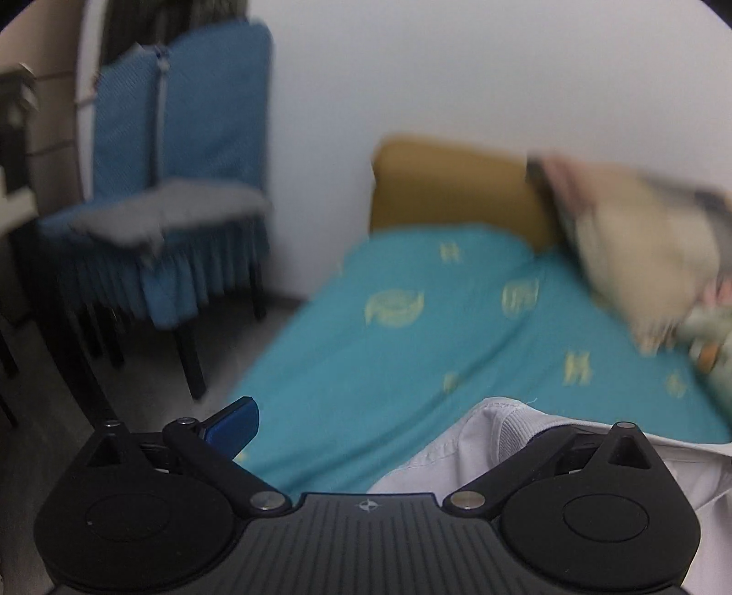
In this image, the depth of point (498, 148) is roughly 0.627 meters.
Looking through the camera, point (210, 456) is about 0.073 meters away.
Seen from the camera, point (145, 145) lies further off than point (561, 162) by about 0.276 meters.
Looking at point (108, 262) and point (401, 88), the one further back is point (401, 88).
